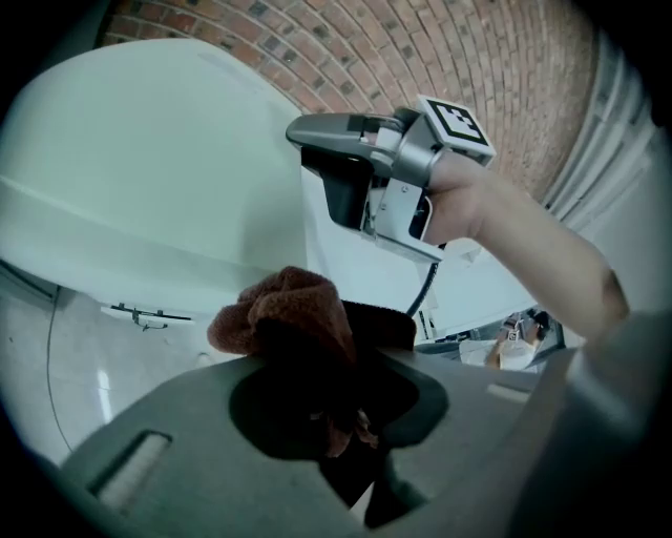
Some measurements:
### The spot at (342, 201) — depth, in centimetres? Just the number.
16.9

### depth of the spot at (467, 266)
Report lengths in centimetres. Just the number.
149.7

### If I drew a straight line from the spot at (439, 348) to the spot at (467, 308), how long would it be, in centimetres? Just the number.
89.3

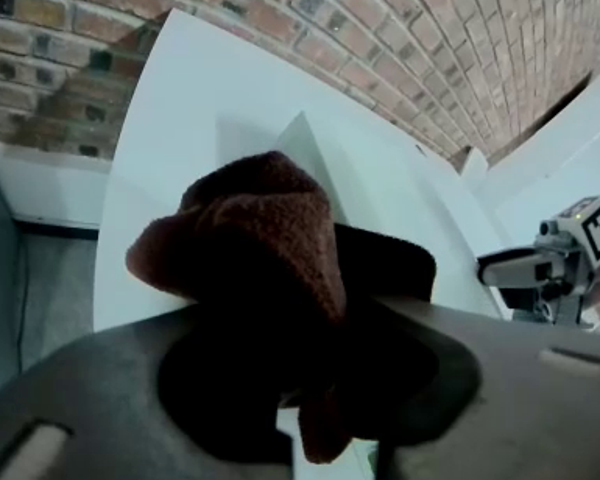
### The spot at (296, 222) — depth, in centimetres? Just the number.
7.4

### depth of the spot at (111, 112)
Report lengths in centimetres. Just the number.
34.5

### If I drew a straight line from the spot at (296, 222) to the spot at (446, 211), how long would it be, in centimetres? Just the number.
28.8

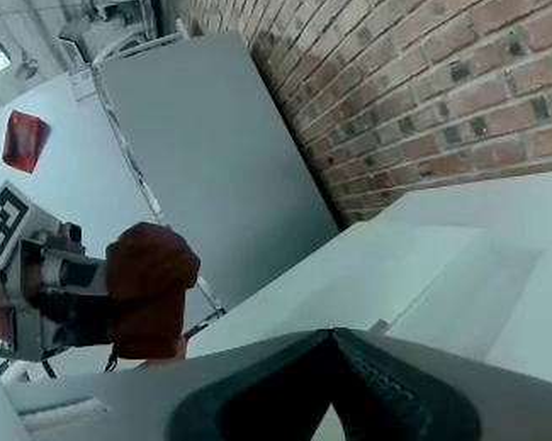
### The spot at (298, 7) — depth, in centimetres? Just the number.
60.8

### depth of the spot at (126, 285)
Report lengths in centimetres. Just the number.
21.2

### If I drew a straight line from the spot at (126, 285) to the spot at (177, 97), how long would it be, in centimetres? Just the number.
71.7

